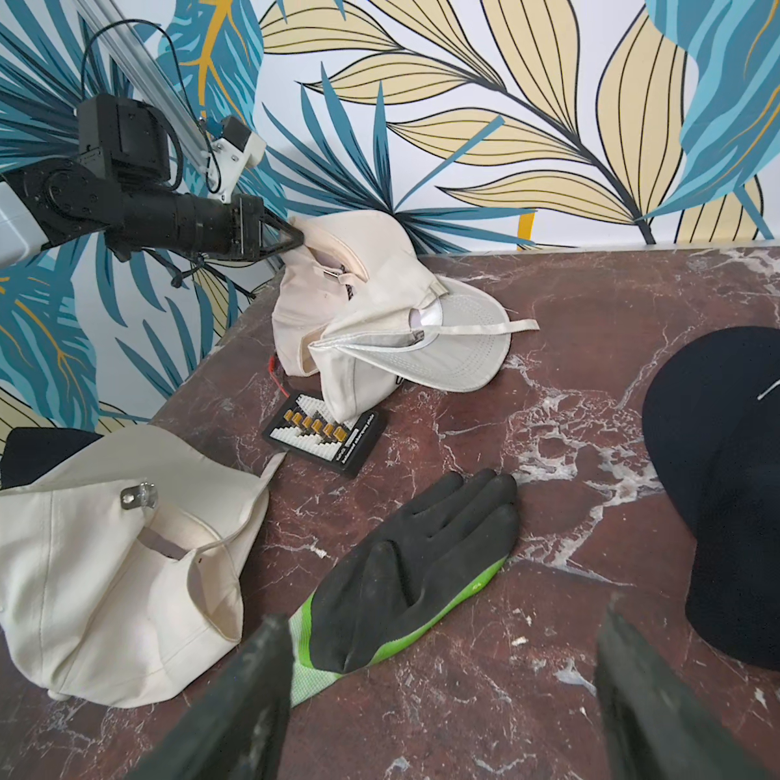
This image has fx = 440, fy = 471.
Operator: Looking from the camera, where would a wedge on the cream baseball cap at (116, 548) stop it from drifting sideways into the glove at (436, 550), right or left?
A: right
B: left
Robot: A: right
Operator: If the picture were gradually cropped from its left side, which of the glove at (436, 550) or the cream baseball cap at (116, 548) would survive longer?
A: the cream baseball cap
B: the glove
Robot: B: the glove
